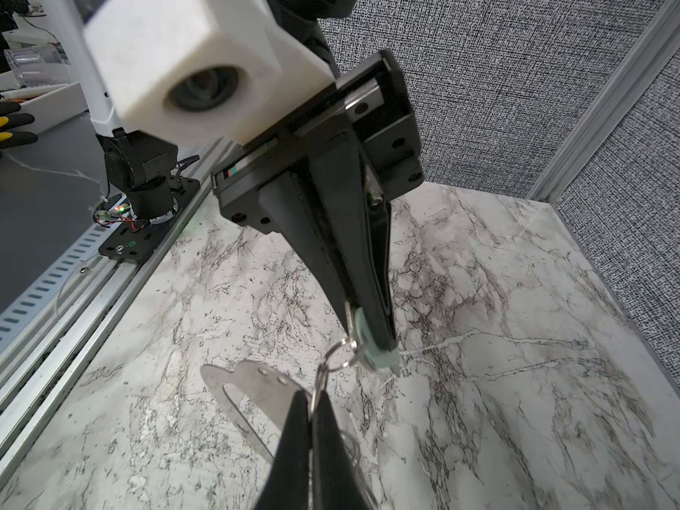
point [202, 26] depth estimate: 5 cm.
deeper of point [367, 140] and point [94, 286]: Point [94, 286].
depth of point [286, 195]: 12 cm.
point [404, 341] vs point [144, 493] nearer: Point [144, 493].
